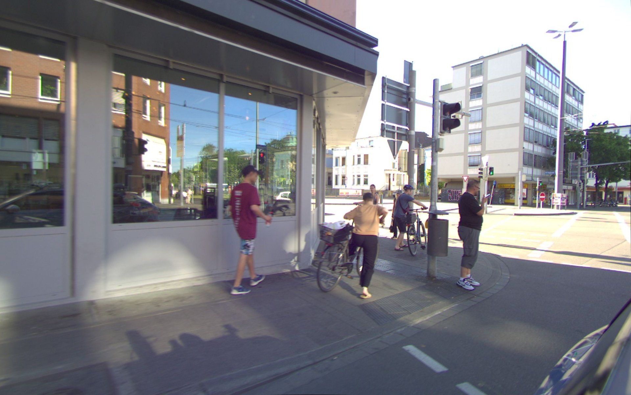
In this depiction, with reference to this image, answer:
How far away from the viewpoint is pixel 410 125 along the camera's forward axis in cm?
1274

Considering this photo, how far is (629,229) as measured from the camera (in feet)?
44.2

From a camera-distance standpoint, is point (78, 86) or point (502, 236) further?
point (502, 236)

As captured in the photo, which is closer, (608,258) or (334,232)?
(334,232)

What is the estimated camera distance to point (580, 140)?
42.8 meters

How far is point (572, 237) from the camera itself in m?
11.3

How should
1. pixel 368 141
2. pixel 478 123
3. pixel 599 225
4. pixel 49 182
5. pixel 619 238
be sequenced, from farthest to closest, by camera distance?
pixel 368 141, pixel 478 123, pixel 599 225, pixel 619 238, pixel 49 182

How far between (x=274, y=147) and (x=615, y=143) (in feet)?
174

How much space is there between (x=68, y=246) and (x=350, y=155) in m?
61.7

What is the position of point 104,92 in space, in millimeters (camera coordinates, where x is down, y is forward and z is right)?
(-1191, 3994, -2531)

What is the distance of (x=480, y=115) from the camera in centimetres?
4497

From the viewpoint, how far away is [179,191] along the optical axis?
1469 cm

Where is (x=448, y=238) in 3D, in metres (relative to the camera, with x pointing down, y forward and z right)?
(0.71, 5.40, 2.27)

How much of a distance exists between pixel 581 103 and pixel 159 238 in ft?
239

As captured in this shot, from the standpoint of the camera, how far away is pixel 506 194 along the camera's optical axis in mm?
45539

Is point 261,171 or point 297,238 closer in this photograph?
point 261,171

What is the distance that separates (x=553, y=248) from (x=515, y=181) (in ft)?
137

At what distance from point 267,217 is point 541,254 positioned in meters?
7.40

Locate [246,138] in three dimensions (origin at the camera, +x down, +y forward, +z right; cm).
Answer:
(-232, 1414, -280)

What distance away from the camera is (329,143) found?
12.5 m

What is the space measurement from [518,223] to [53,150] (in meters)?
18.9

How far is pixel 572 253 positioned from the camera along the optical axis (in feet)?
27.5

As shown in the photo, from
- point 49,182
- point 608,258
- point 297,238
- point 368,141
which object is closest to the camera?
point 297,238
